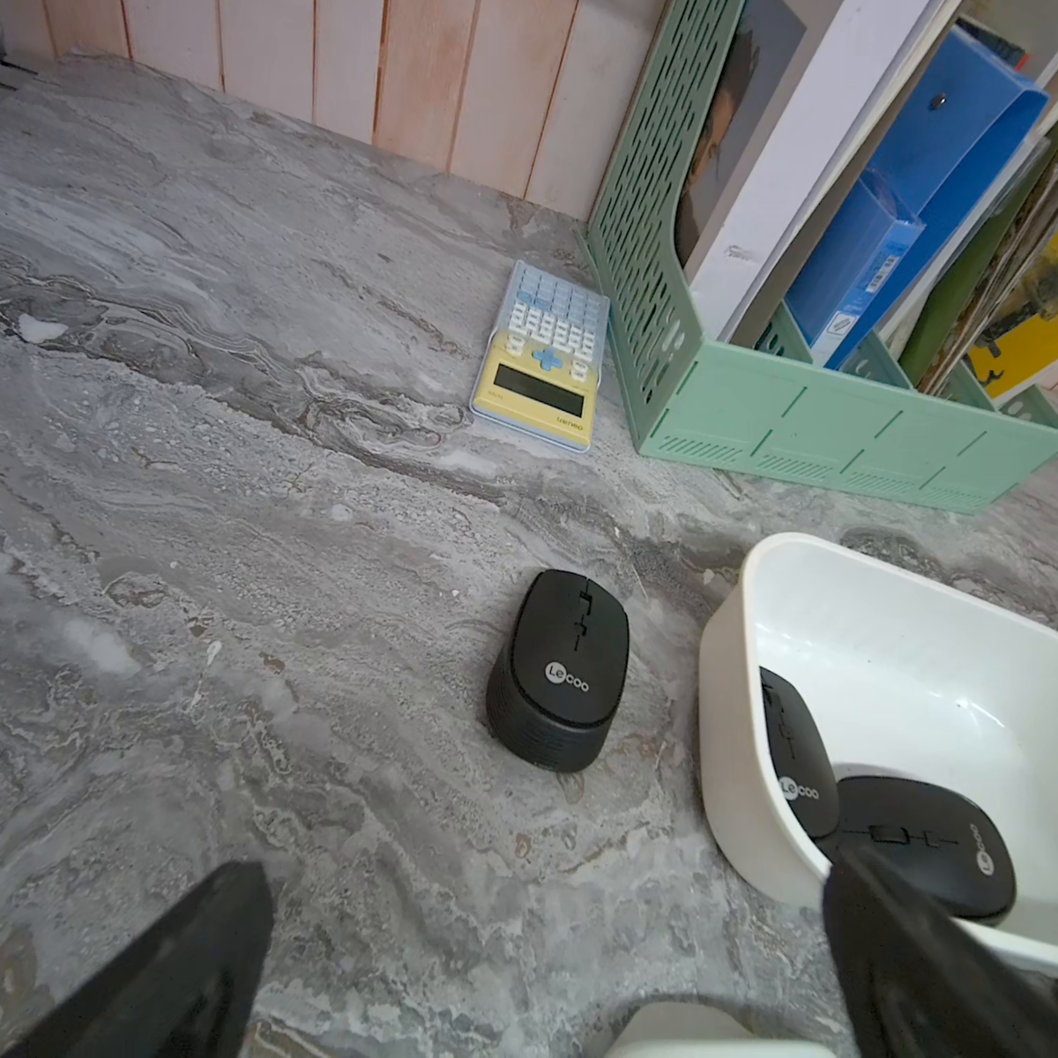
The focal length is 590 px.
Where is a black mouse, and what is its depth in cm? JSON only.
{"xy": [793, 736], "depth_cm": 27.2}
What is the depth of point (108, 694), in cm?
22.3
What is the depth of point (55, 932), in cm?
18.3
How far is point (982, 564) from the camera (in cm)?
44.8
